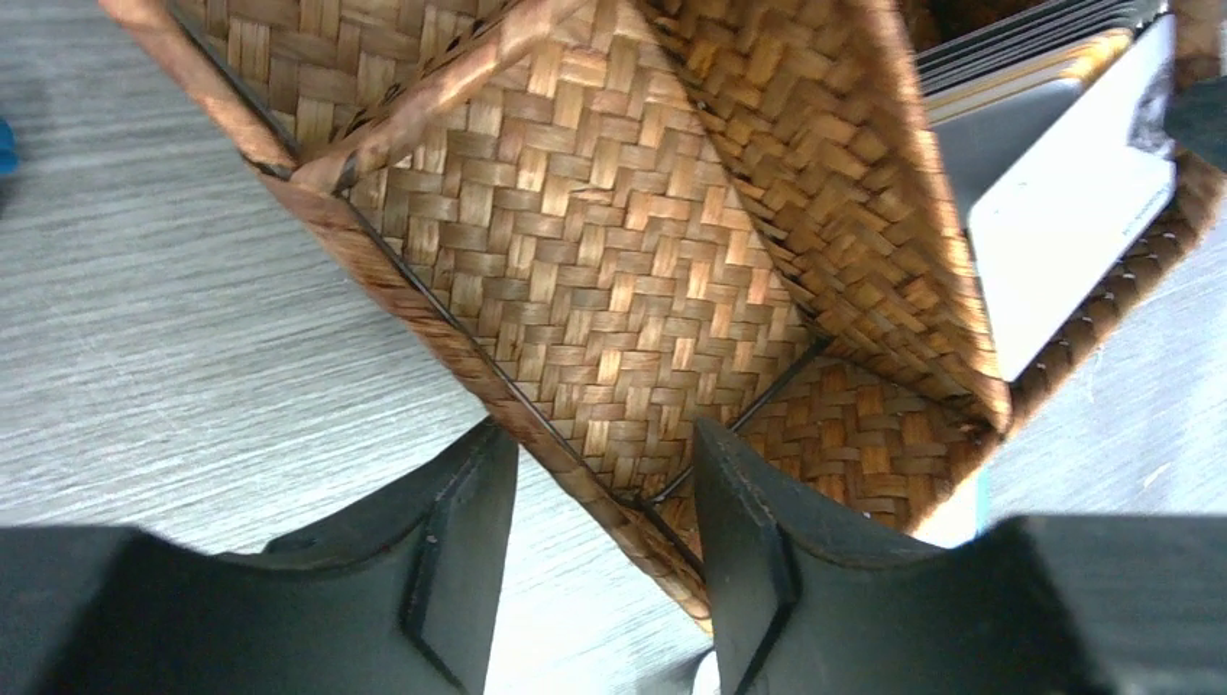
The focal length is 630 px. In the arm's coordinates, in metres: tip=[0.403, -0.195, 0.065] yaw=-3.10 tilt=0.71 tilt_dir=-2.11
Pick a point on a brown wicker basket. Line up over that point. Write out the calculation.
Brown wicker basket: pixel (620, 184)
Where the gripper would land: (550, 381)
Offset right in the picture ≈ 0.021 m
Offset up in the picture ≈ 0.054 m
Picture right, in the arm's axes = (cos(yaw), sin(yaw)) = (cos(-3.10), sin(-3.10)) = (-0.999, -0.042)
Picture up, in the arm's axes = (-sin(yaw), cos(yaw)) = (0.042, -0.999)
Move = offset right × picture right + offset up × picture up = 0.021 × (-0.999, -0.042) + 0.054 × (0.042, -0.999) = (-0.019, -0.055) m
Target = tip + move = (0.403, -0.195) + (-0.019, -0.055) = (0.384, -0.250) m
Distance to move = √((-0.019)² + (-0.055)²) = 0.058 m
Lined up to begin with (within 0.02 m)? 0.058 ≥ 0.02, so no
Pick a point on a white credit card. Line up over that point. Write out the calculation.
White credit card: pixel (1067, 209)
Where the gripper would land: (550, 381)
Offset right in the picture ≈ 0.117 m
Offset up in the picture ≈ 0.049 m
Picture right, in the arm's axes = (cos(yaw), sin(yaw)) = (cos(-3.10), sin(-3.10)) = (-0.999, -0.042)
Picture up, in the arm's axes = (-sin(yaw), cos(yaw)) = (0.042, -0.999)
Move = offset right × picture right + offset up × picture up = 0.117 × (-0.999, -0.042) + 0.049 × (0.042, -0.999) = (-0.115, -0.054) m
Target = tip + move = (0.403, -0.195) + (-0.115, -0.054) = (0.288, -0.249) m
Distance to move = √((-0.115)² + (-0.054)²) = 0.127 m
Lined up to begin with (within 0.02 m)? 0.127 ≥ 0.02, so no
